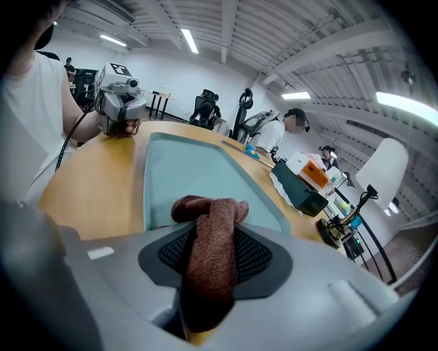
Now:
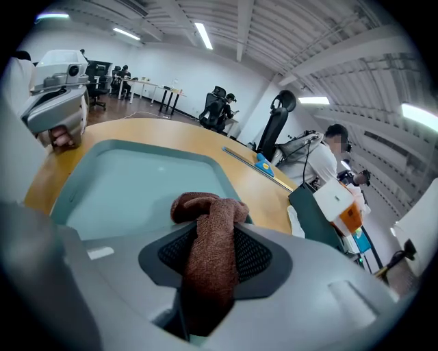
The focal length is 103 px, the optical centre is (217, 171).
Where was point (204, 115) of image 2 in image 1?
[195, 117]
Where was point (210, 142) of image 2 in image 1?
[212, 138]
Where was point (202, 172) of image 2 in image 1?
[215, 153]
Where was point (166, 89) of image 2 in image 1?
[155, 94]
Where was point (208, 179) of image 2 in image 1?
[219, 156]
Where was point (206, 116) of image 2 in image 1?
[197, 118]
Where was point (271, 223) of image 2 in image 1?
[259, 179]
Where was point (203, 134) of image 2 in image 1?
[205, 132]
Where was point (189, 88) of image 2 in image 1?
[177, 91]
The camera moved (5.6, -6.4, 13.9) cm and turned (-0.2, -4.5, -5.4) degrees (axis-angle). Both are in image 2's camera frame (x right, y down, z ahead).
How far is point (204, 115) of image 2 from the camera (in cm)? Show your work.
Match in image 1: (195, 117)
Lens distortion: small
Corrected for the turn = (195, 117) rotated by (0.2, 4.5, 5.4) degrees = (208, 116)
Shift in x = 208 - 204 = 4 px, too small to triangulate
Estimated depth: about 215.8 cm
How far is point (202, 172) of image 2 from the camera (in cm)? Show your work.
Match in image 1: (215, 153)
Lens distortion: small
Corrected for the turn = (215, 153) rotated by (0.2, 4.5, 5.4) degrees = (225, 153)
Shift in x = 225 - 202 = 23 px
Pixels from centre = 225 - 217 = 8 px
Depth = (focal length * move right - pixels from centre * move ahead) / shift = (103 * 5.6 - 8 * 13.9) / 23 = (576.8 - 111.2) / 23 = 465.6 / 23 = 20.2 cm
